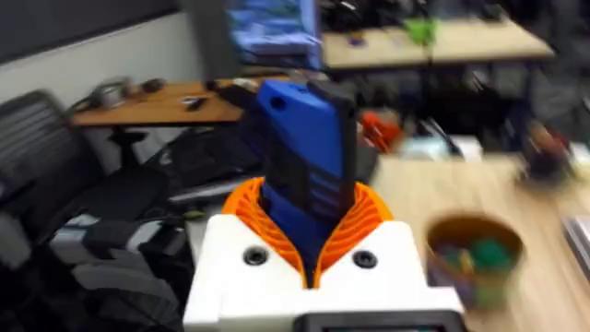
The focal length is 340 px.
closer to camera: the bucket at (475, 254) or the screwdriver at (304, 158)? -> The screwdriver is closest.
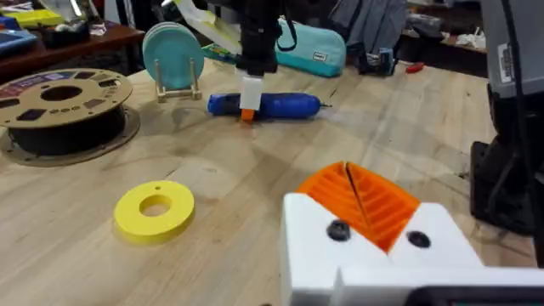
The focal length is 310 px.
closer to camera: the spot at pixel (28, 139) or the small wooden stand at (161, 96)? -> The spot at pixel (28, 139) is closest.
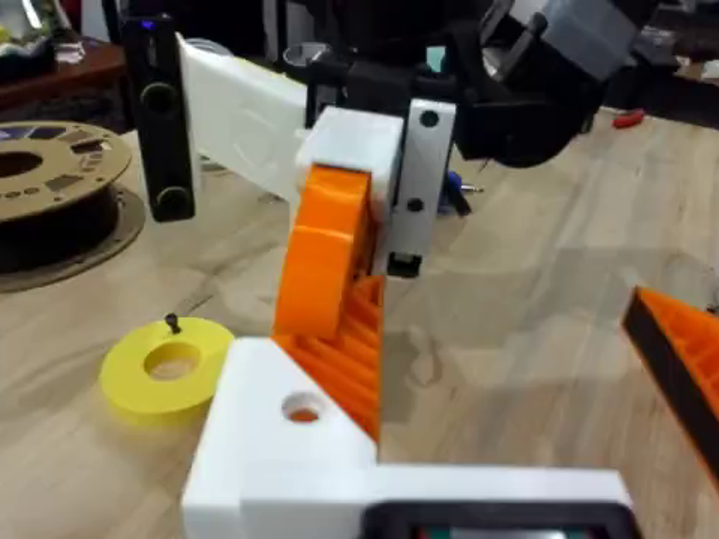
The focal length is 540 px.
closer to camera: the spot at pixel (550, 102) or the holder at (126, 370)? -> The spot at pixel (550, 102) is closest.
